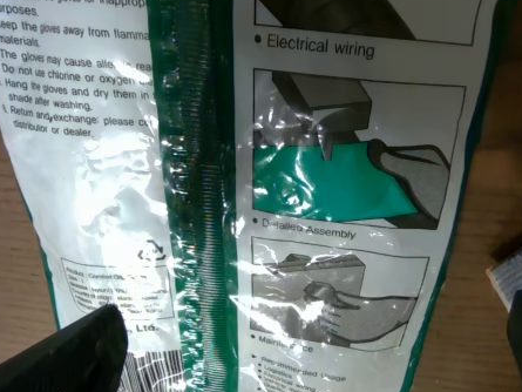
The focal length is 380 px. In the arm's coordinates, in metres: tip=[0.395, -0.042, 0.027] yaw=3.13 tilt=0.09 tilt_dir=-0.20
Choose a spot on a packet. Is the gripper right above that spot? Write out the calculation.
Packet: pixel (323, 358)
Going straight down, the gripper lands at: (313, 279)
Error right in the image ≈ 0.003 m
Error up in the image ≈ -0.033 m
Image right, in the arm's axes = (cos(yaw), sin(yaw)) = (cos(3.13), sin(3.13)) = (-1.000, 0.012)
Image up, in the arm's axes = (-sin(yaw), cos(yaw)) = (-0.012, -1.000)
Move = error right × image right + error up × image up = 0.003 × (-1.000, 0.012) + (-0.033) × (-0.012, -1.000) = (-0.003, 0.033) m
Goal = tip + move = (0.395, -0.042) + (-0.003, 0.033) = (0.392, -0.009) m
Distance to move = √((-0.003)² + 0.033²) = 0.033 m
Lined up (within 0.02 m)? 0.033 ≥ 0.02, so no
